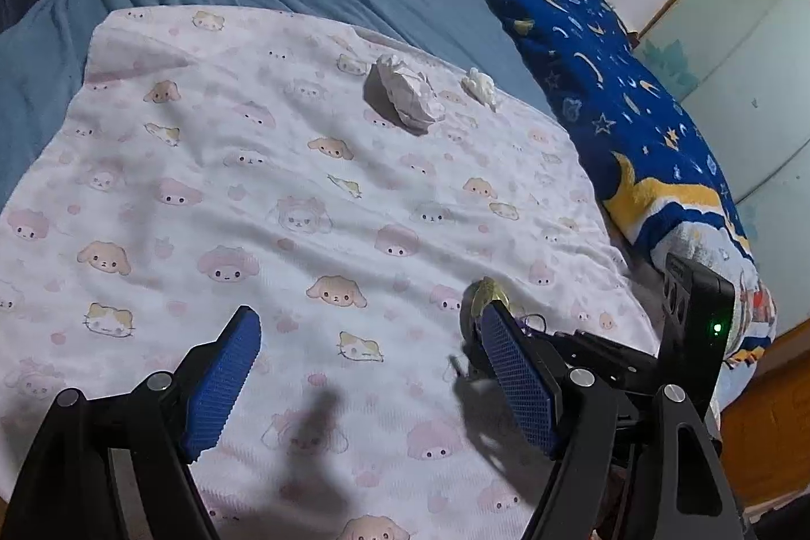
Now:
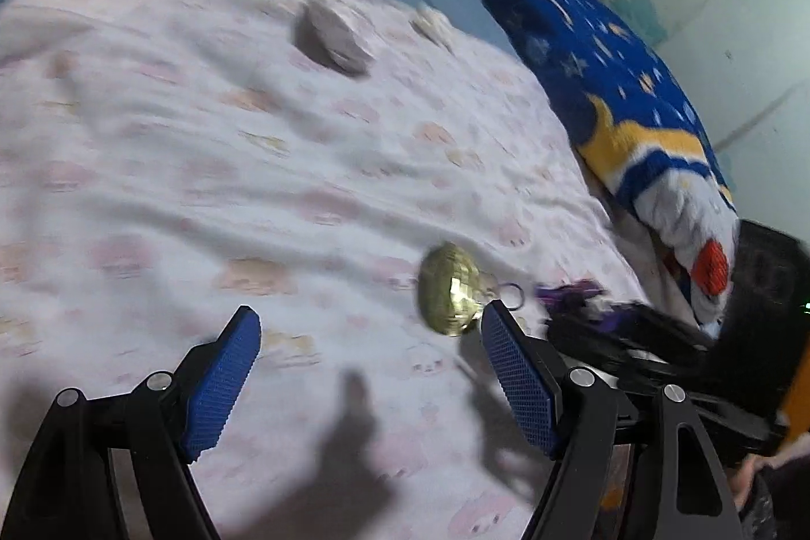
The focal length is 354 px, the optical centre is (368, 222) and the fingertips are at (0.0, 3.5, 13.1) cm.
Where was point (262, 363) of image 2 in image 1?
[339, 358]
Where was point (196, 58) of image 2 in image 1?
[283, 104]
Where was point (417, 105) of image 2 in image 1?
[466, 161]
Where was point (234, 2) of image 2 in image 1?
[314, 56]
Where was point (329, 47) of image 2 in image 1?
[396, 106]
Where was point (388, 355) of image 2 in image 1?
[437, 361]
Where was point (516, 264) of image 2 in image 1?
[542, 299]
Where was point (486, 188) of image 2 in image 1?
[521, 235]
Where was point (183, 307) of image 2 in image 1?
[282, 310]
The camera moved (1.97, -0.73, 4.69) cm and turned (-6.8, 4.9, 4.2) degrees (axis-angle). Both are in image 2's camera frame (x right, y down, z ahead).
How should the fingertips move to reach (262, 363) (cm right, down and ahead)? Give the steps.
Match in image 1: (339, 358)
Lens distortion: too large to triangulate
Depth by eye ≈ 13.7 cm
Right of the camera ≈ -4.5 cm
Down from the camera ≈ 6.0 cm
From the fingertips = (right, down, depth) - fingertips = (-4.5, 6.0, 13.7) - (0.0, 3.5, 13.1) = (-4.5, 2.5, 0.6) cm
If I closed now, would that point be between the fingertips? no
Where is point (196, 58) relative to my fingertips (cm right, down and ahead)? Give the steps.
Match in image 1: (283, 104)
Lens distortion: too large to triangulate
Depth by eye ≈ 20.0 cm
Right of the camera ≈ -11.6 cm
Down from the camera ≈ -11.1 cm
From the fingertips = (right, down, depth) - fingertips = (-11.6, -11.1, 20.0) - (0.0, 3.5, 13.1) = (-11.6, -14.6, 6.9) cm
If I closed now, would that point be between the fingertips? no
